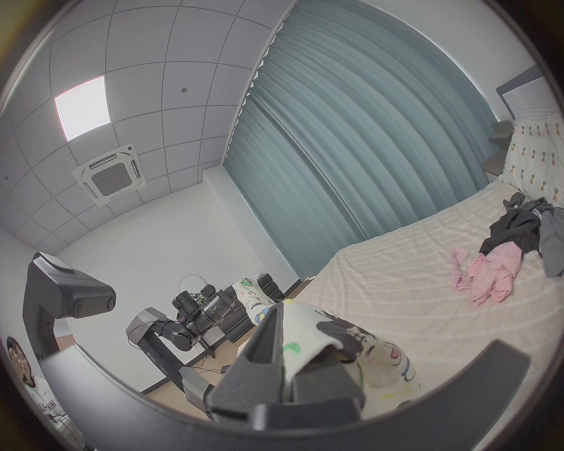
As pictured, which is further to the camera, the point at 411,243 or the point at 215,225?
the point at 215,225

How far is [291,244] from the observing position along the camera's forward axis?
2551mm

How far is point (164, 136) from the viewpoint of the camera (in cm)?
157.8

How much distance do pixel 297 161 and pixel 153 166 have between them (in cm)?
222.8

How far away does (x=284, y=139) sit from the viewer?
1749 mm

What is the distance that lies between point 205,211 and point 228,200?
21.57 inches

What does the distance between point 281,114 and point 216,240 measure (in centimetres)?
233.4

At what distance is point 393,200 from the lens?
1209mm

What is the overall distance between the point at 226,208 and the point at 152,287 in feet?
6.334

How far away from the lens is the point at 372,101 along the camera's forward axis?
0.943 m

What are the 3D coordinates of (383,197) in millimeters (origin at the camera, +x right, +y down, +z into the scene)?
(970, -268, 1271)

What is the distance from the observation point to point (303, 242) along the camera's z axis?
2.320 metres

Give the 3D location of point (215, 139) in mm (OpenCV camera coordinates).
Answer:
(-1156, -1497, 2305)

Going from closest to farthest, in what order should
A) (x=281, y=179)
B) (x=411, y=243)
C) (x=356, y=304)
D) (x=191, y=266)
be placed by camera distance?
(x=356, y=304) → (x=411, y=243) → (x=281, y=179) → (x=191, y=266)

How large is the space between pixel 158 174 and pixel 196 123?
108.5 centimetres

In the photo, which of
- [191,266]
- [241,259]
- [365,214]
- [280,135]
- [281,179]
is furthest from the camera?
[241,259]

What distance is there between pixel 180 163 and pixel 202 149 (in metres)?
0.452

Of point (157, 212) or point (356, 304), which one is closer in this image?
point (356, 304)

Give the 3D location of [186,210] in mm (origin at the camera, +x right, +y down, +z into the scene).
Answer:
(-1865, -287, 2689)

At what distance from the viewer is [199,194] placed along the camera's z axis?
2.918 meters

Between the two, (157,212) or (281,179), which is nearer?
(281,179)

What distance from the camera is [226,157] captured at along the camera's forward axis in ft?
9.343

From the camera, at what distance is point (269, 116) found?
1.732 m
